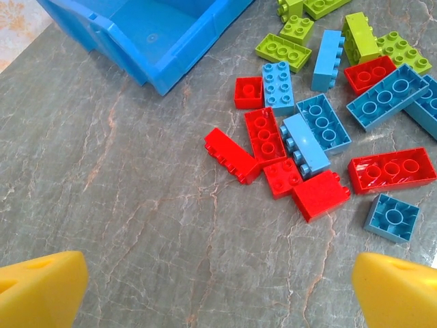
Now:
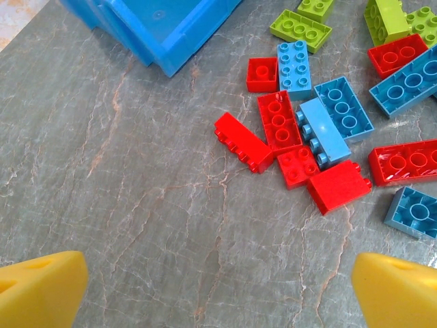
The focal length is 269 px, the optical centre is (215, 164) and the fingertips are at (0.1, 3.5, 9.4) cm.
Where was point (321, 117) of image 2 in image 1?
[303, 131]
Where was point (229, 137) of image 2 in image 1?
[218, 150]
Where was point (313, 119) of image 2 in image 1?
[295, 133]
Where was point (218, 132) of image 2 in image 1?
[208, 146]
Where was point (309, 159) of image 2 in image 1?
[293, 170]
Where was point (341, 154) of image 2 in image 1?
[321, 164]
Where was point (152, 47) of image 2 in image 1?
[146, 68]
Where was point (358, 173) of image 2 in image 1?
[338, 182]
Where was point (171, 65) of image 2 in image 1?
[164, 84]
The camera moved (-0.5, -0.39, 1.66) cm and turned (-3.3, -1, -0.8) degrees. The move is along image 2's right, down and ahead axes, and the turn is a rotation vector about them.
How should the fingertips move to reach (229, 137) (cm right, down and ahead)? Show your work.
Match in image 1: (218, 150)
Lens distortion: small
Corrected for the turn = (218, 150) rotated by (3.3, 1, 0.8) degrees = (223, 134)
Shift in x = 223 - 229 = -6 px, too small to triangulate
Depth by eye ≈ 26.4 cm
Right of the camera = (x - centre x) · depth / focal length = (229 - 215) · 26.4 / 269 = 1.4 cm
Down from the camera = (y - centre y) · depth / focal length = (137 - 164) · 26.4 / 269 = -2.6 cm
From the fingertips = (right, down, depth) - fingertips = (1.4, -2.6, 26.4) - (0.1, 3.5, 9.4) = (1.3, -6.1, 17.0) cm
Between the fingers? no
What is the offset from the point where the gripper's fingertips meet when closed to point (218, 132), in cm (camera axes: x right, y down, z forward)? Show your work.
Match in image 1: (208, 146)
Lens distortion: small
Corrected for the turn = (208, 146) rotated by (3.3, 1, 0.8) degrees = (213, 130)
Shift in x = 213 - 218 = -5 px, too small to triangulate
Depth by eye ≈ 27.3 cm
Right of the camera = (x - centre x) · depth / focal length = (218 - 215) · 27.3 / 269 = 0.3 cm
Down from the camera = (y - centre y) · depth / focal length = (132 - 164) · 27.3 / 269 = -3.2 cm
From the fingertips = (right, down, depth) - fingertips = (0.3, -3.2, 27.3) - (0.1, 3.5, 9.4) = (0.2, -6.7, 17.9) cm
Between the fingers? no
